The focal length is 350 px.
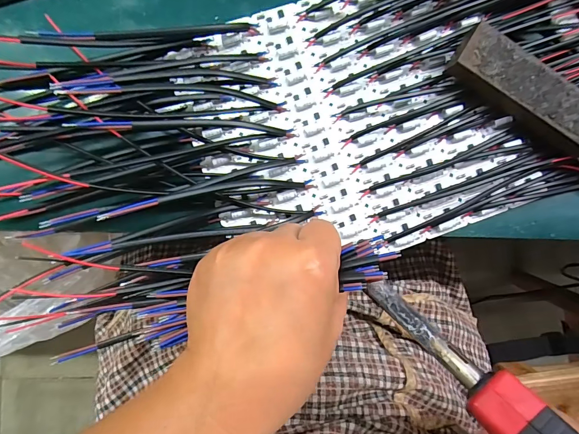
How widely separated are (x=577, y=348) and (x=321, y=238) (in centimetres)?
58.8

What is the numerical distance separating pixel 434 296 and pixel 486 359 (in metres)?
0.084

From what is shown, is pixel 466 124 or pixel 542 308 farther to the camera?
pixel 542 308

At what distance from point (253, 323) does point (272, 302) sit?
13mm

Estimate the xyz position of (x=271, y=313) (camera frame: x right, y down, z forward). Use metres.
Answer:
(-0.009, 0.045, 0.158)

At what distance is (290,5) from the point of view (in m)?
0.262

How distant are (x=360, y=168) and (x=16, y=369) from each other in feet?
3.416

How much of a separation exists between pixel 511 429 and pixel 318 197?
0.560ft

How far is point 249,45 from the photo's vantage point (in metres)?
0.259

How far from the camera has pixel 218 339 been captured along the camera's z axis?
0.162 m

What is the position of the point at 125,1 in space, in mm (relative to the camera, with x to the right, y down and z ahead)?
(-116, -153, 252)

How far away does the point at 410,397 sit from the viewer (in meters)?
0.273

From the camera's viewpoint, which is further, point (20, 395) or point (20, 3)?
point (20, 395)

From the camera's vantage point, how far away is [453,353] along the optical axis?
189mm

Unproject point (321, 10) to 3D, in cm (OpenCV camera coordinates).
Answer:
(2.3, -14.9, 25.9)

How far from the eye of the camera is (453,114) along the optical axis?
0.264 m

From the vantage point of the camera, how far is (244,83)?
0.257 m

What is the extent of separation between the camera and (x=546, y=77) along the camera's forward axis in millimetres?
245

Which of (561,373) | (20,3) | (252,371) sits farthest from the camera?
(561,373)

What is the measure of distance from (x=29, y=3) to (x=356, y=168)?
0.259 meters

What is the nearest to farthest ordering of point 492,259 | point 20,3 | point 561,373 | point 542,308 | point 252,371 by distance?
point 252,371
point 20,3
point 561,373
point 542,308
point 492,259

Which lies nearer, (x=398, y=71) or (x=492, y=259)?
(x=398, y=71)

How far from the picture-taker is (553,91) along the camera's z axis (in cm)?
24.6
